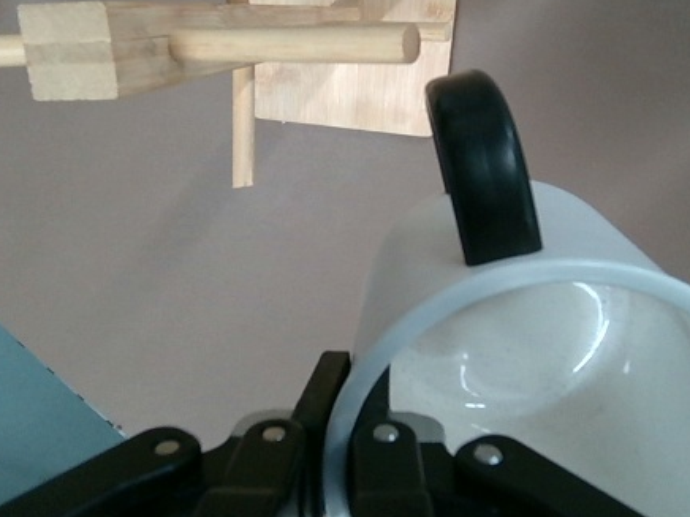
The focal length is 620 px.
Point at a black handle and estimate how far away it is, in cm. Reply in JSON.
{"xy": [483, 168], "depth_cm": 11.7}
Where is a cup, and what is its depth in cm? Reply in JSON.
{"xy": [518, 320], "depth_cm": 19.7}
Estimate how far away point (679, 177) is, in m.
0.473
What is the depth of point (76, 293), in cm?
58.6
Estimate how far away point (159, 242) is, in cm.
55.7
